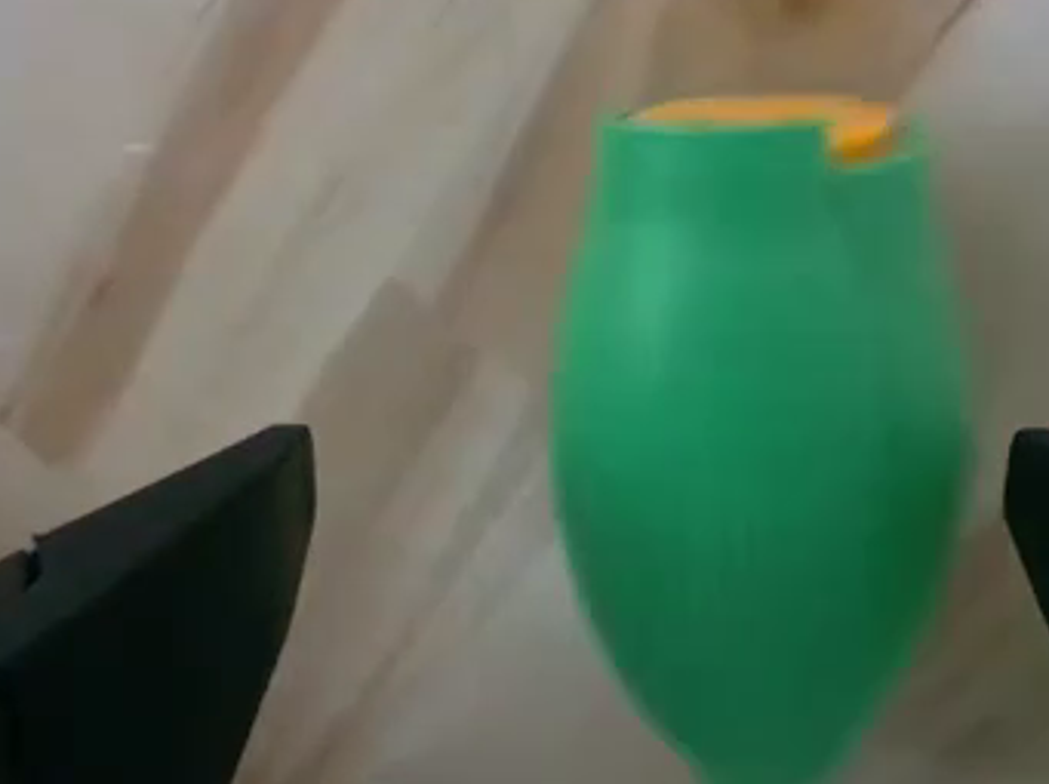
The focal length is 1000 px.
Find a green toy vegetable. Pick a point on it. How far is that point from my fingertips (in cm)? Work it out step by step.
Where the fingertips would meet: pixel (667, 469), depth: about 11.0 cm
Green toy vegetable: pixel (767, 471), depth: about 9.1 cm
Forward = object depth - fingertip depth = 9.1 - 11.0 = -1.9 cm
Right of the fingertips: about 0.7 cm
Down from the fingertips: about -0.3 cm
Straight-line distance = sqrt(forward^2 + right^2 + down^2) = sqrt((-1.9)^2 + 0.7^2 + (-0.3)^2) = 2.0 cm
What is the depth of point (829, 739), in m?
0.107
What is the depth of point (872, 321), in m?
0.091
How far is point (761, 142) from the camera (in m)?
0.087
